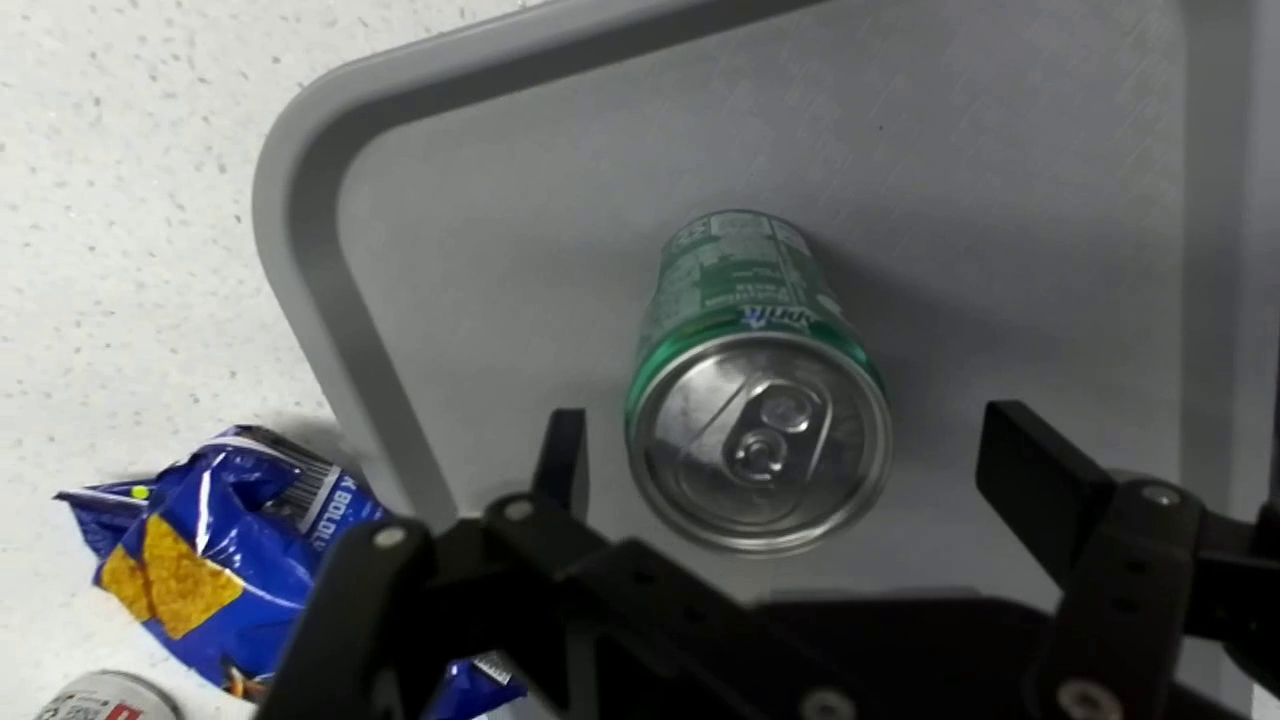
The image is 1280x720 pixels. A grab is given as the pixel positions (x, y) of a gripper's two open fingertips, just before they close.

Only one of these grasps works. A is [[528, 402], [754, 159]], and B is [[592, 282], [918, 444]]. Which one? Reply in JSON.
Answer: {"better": "B", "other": "slips"}

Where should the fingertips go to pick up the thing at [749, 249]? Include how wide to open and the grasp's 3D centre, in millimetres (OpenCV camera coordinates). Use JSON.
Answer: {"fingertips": [[594, 408], [912, 360]], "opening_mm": 77, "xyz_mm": [25, 8, 176]}

